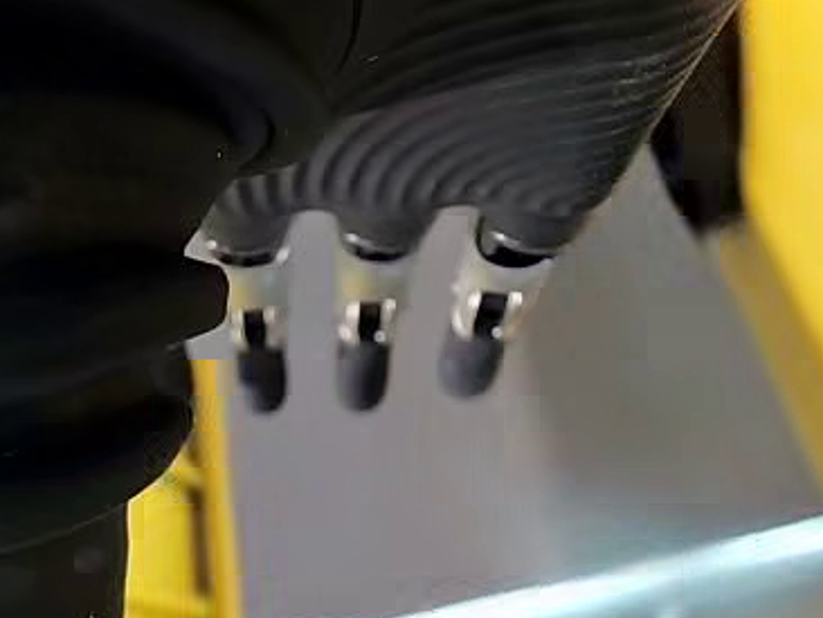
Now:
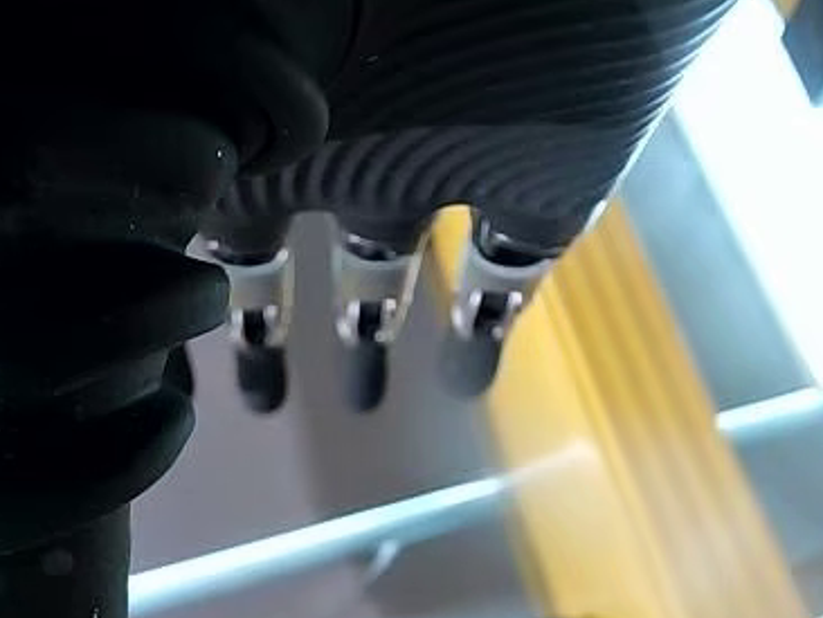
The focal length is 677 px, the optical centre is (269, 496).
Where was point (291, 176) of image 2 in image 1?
on the gripper
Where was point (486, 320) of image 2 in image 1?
on the gripper
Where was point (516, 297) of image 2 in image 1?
on the gripper
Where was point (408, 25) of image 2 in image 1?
on the gripper
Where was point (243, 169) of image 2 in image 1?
on the gripper
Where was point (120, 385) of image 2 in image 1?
on the gripper
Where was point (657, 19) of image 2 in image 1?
on the gripper
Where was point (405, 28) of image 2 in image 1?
on the gripper
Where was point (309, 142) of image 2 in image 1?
on the gripper
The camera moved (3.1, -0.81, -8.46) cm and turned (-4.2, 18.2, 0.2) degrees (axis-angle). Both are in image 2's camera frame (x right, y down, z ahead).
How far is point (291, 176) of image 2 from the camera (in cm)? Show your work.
Match in image 1: it moves with the camera, so can't triangulate
Depth ≈ 11.6 cm
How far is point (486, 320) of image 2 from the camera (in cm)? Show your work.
Match in image 1: it moves with the camera, so can't triangulate
Depth ≈ 17.2 cm
